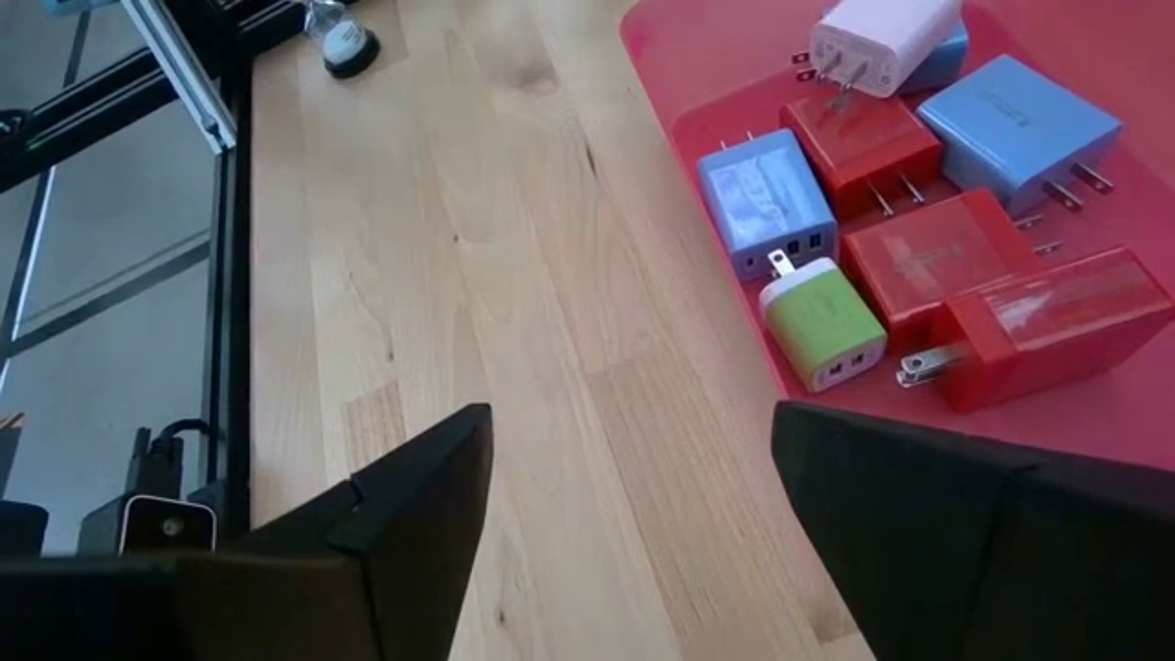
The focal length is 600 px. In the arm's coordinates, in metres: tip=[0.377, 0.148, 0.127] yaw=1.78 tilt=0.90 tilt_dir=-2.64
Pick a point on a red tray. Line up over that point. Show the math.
Red tray: pixel (711, 46)
Spot straight below the gripper: (739, 542)
Offset right in the image ~ 0.018 m (measured in the arm's xy plane; from this camera angle, the point appears left of the landing spot)
Offset up in the image ~ 0.237 m
Image right, in the arm's axes = (cos(yaw), sin(yaw)) = (cos(1.78), sin(1.78)) = (-0.208, 0.978)
Image up, in the arm's axes = (-sin(yaw), cos(yaw)) = (-0.978, -0.208)
Move = offset right * image right + offset up * image up = 0.018 * (-0.208, 0.978) + 0.237 * (-0.978, -0.208) = (-0.236, -0.032) m
Target = tip + move = (0.377, 0.148) + (-0.236, -0.032) = (0.141, 0.116) m
Distance to move = sqrt((-0.236)**2 + (-0.032)**2) = 0.238 m
Already lined up (within 0.02 m)? 0.238 >= 0.02, so no
